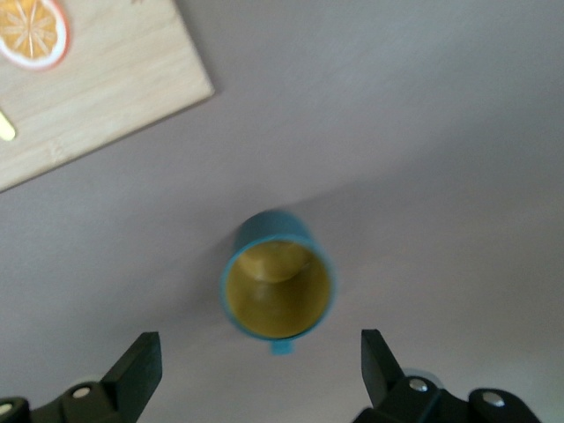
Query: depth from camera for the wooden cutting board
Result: 27 cm.
